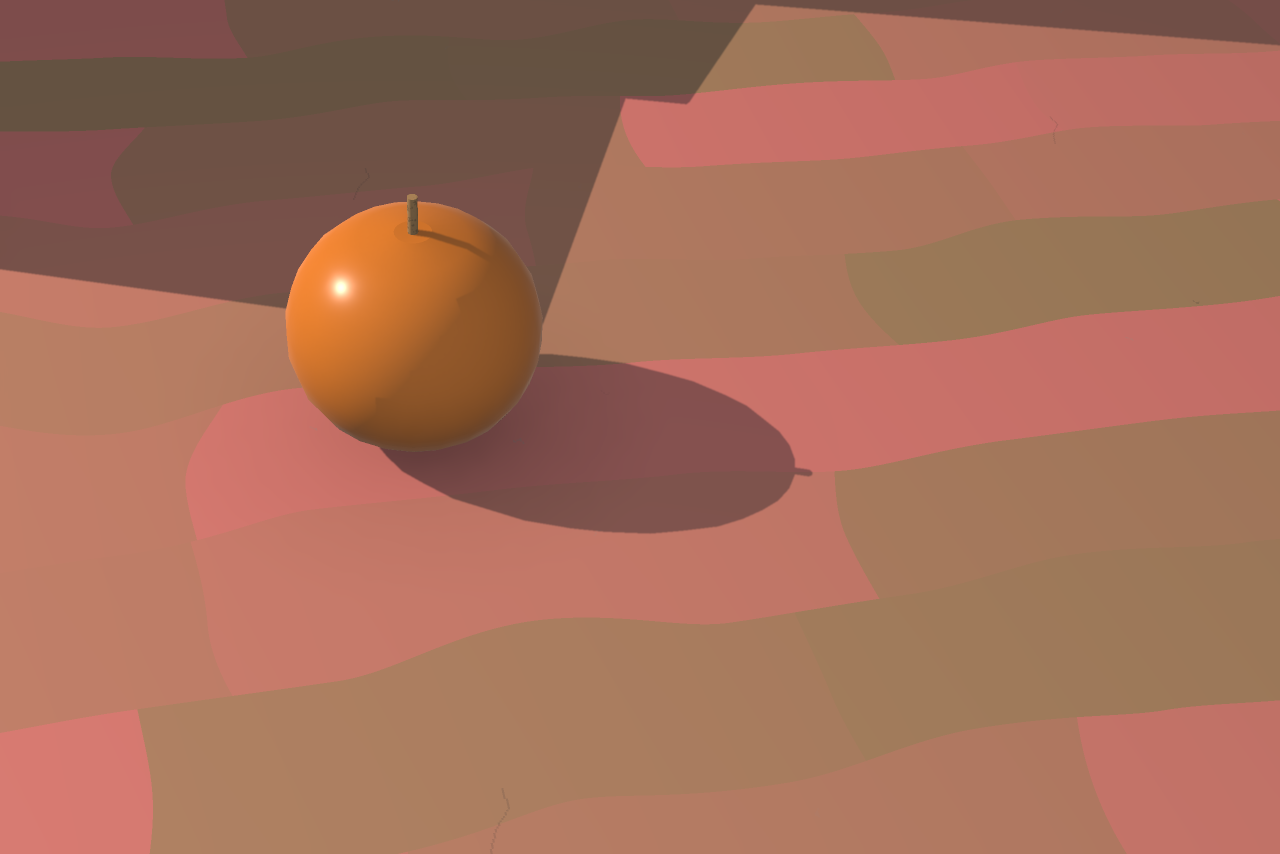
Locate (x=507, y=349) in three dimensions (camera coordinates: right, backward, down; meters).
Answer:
(-0.032, -0.395, -0.019)

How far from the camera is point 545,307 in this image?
470mm

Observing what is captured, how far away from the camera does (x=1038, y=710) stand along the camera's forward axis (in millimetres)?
376

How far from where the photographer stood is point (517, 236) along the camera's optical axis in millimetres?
494

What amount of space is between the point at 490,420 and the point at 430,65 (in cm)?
20.1

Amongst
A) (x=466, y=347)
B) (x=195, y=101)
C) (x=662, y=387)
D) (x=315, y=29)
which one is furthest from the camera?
(x=315, y=29)

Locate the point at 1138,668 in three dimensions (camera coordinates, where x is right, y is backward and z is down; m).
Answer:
(0.117, -0.387, 0.057)

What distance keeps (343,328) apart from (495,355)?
0.119 ft

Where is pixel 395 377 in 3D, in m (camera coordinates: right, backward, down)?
(-0.057, -0.385, -0.012)

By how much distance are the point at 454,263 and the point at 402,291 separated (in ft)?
0.048

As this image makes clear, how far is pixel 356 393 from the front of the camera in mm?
389

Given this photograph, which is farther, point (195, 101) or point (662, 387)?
point (195, 101)

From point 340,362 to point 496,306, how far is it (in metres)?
0.039

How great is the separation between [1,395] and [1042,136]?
341 millimetres

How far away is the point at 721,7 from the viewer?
60.7cm

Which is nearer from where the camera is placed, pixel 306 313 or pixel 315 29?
pixel 306 313

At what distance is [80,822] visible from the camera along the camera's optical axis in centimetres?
33.6

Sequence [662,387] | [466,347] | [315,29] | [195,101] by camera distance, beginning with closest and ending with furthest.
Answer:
1. [466,347]
2. [662,387]
3. [195,101]
4. [315,29]

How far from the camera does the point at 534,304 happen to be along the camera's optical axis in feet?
1.331

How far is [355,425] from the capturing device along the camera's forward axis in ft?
1.306

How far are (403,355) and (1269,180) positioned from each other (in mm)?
318

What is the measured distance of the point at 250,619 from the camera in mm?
378
